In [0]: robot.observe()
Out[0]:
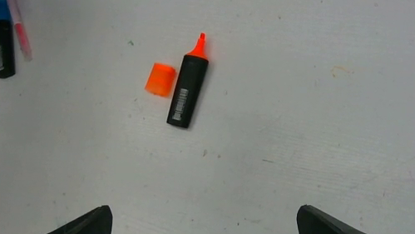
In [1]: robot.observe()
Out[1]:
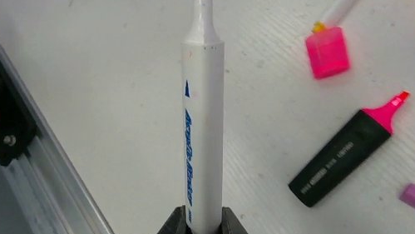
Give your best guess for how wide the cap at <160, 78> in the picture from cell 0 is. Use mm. 26 mm
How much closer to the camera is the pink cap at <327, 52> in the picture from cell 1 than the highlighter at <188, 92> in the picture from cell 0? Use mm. 99 mm
